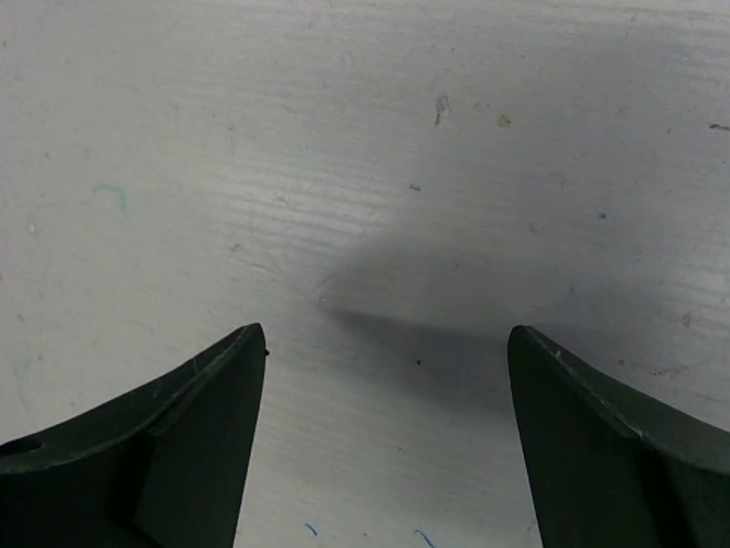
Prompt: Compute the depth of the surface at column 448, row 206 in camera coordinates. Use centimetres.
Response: The camera is 14.5 cm from the surface at column 448, row 206.

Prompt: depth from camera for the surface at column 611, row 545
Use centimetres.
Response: 8.1 cm, roughly.

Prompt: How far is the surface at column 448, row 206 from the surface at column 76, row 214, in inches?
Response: Straight line: 4.8 in.

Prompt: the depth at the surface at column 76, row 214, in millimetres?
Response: The camera is 190 mm from the surface at column 76, row 214.

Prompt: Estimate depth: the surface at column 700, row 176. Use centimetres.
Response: Approximately 12.3 cm.

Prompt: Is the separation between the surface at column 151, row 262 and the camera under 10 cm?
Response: no

